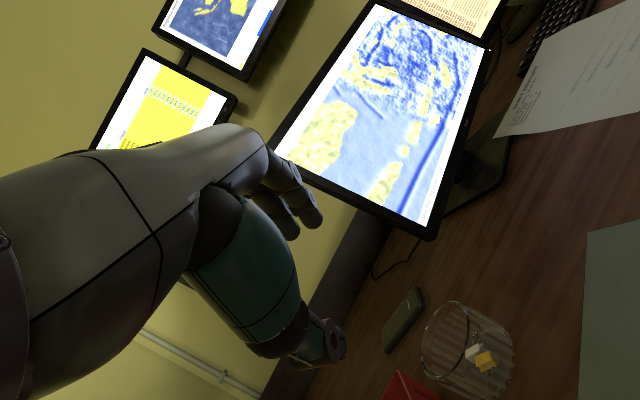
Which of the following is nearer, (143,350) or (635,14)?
(635,14)

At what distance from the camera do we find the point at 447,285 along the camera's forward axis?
49.1 centimetres

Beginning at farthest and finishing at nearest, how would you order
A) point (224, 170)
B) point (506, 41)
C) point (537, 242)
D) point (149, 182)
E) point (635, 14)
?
point (506, 41) → point (635, 14) → point (537, 242) → point (224, 170) → point (149, 182)

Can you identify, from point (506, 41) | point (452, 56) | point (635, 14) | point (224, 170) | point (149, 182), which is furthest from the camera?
point (506, 41)

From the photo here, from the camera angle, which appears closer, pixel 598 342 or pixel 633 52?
pixel 598 342

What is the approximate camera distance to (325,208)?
110.9 cm

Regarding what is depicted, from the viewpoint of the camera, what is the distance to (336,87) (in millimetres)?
548

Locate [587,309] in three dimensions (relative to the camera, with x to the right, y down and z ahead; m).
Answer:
(0.241, 0.098, 0.250)

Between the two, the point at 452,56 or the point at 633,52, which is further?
the point at 452,56

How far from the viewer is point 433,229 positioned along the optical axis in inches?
17.45

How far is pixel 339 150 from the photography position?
48.8cm

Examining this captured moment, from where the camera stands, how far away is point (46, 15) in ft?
3.805

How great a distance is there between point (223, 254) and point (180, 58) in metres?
1.323

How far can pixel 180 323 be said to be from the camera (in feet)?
3.643

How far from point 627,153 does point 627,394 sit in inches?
9.18

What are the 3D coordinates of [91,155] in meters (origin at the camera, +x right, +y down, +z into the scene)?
(-0.059, -0.011, 0.072)

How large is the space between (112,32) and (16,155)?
643mm

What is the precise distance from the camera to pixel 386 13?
66.4cm

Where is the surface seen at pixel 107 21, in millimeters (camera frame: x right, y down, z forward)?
(-880, -739, 1153)

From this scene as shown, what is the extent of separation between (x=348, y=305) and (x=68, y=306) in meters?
1.056

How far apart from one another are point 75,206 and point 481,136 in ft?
2.415

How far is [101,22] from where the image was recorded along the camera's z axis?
115.3 cm

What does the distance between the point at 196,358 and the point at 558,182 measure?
1.256 metres
